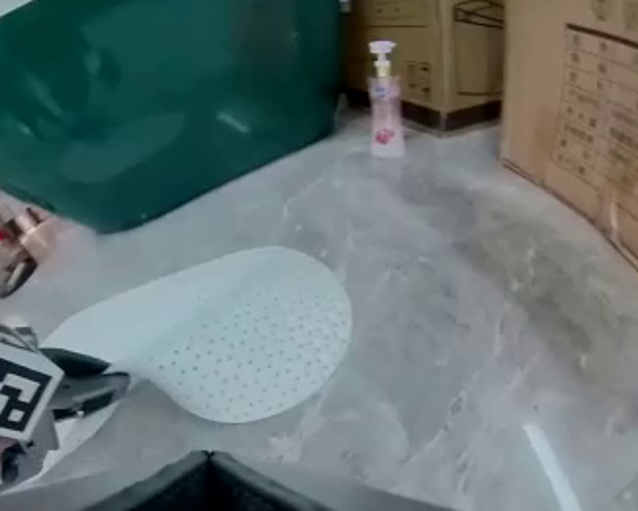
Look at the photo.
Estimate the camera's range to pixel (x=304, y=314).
42 cm from the camera.
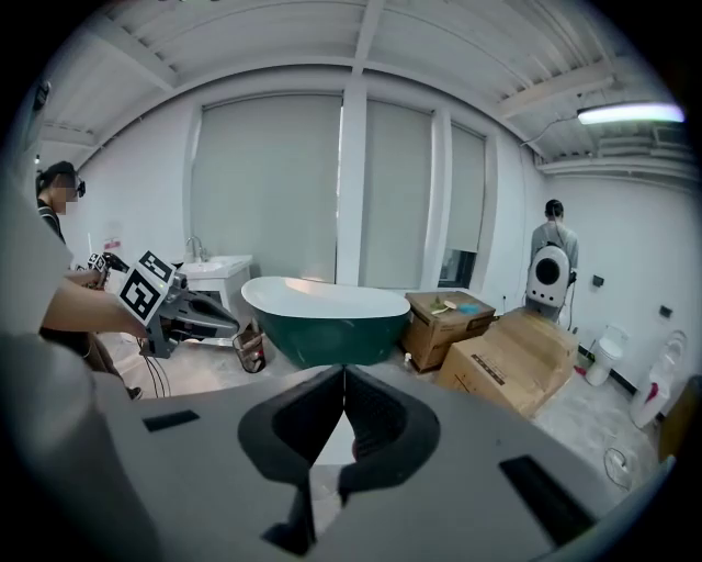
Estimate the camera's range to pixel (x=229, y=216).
133 cm from the camera.
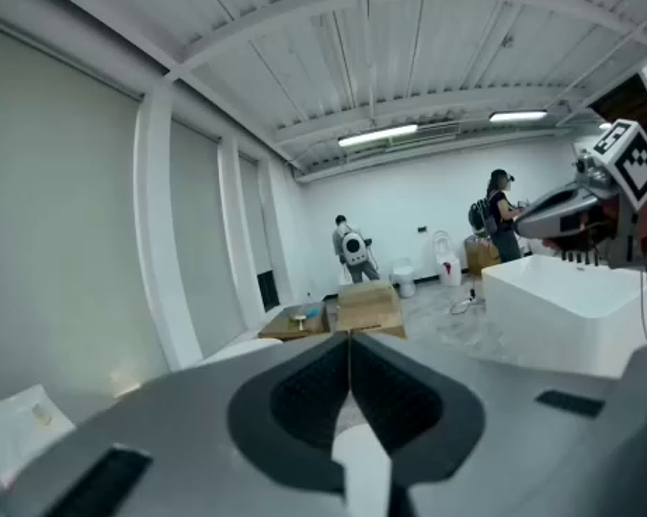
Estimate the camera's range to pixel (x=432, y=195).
358 cm from the camera.
